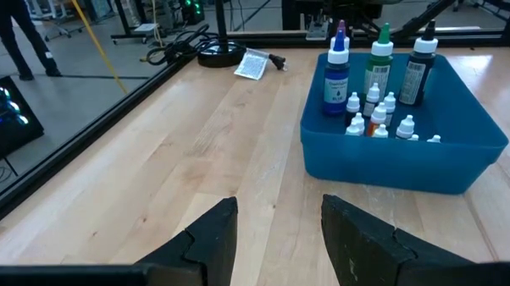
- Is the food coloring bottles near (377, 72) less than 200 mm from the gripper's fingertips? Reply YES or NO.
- NO
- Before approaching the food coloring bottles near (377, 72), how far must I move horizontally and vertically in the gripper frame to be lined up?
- right by 173 mm / up by 33 mm
